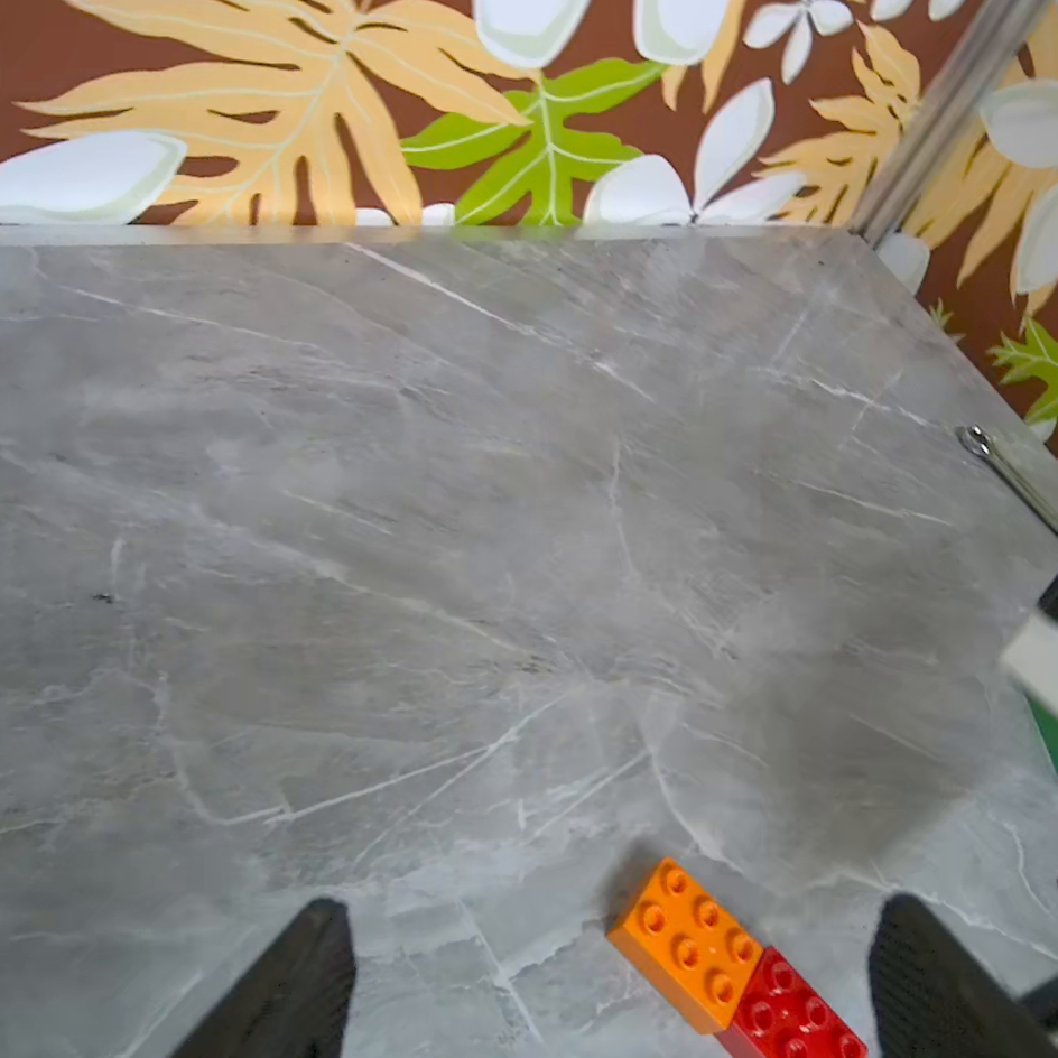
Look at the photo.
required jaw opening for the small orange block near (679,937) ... 3.4 cm.
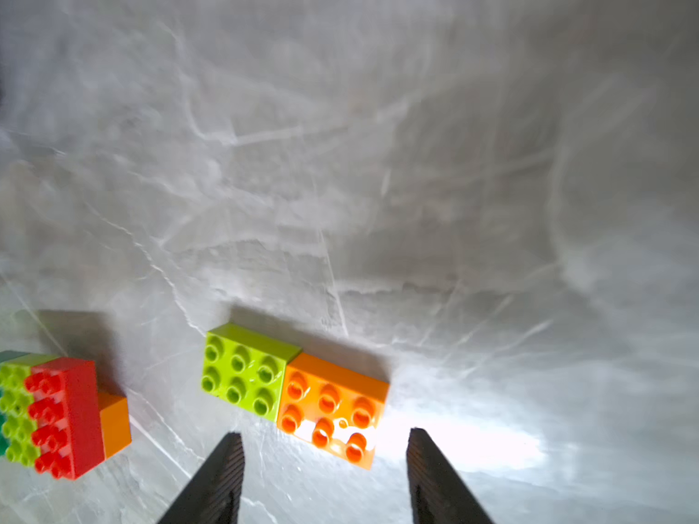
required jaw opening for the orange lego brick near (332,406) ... 4.5 cm.
